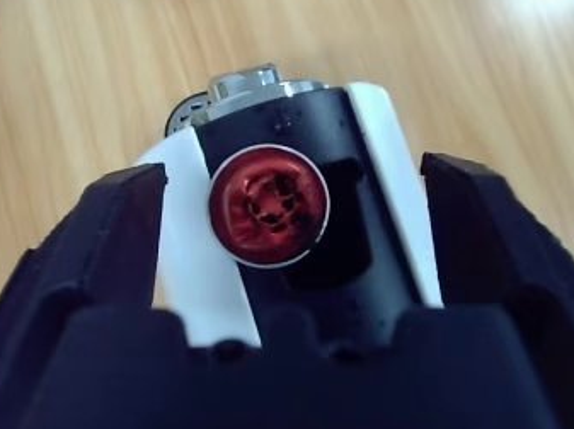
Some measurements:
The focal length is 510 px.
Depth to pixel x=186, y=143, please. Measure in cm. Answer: ~15.4 cm
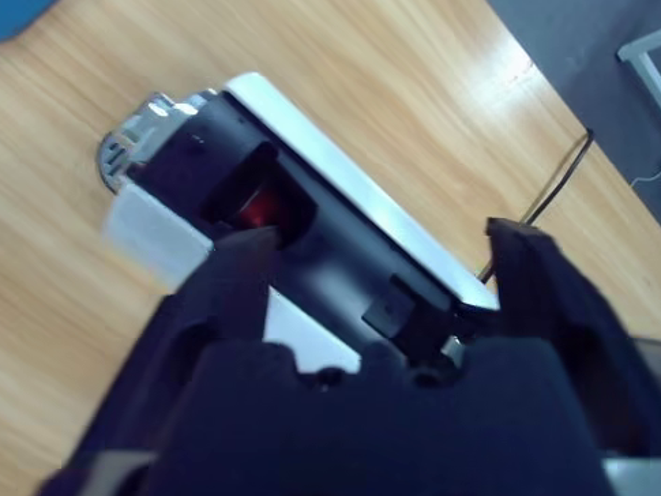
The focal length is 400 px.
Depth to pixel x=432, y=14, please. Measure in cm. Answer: ~42.3 cm
